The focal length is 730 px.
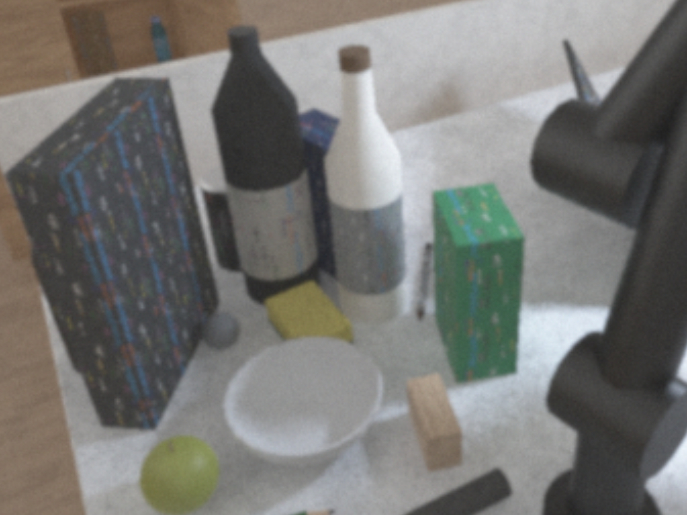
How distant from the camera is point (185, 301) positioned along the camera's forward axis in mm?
765

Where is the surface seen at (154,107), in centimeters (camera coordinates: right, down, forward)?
(-17.2, -13.8, 67.3)

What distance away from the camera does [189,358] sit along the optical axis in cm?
78.4

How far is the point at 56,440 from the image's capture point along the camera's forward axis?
185.9 cm

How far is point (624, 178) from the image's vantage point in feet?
1.420

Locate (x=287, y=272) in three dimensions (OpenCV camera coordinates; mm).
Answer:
(-61, 16, 820)

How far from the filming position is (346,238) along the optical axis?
749 mm

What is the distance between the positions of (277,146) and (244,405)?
0.829 feet

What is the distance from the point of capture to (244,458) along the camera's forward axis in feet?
2.230

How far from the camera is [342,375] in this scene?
28.62 inches

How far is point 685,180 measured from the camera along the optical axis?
15.78 inches

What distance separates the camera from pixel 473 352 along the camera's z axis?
0.702 meters

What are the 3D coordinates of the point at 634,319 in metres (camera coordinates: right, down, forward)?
(0.181, 0.039, 0.441)
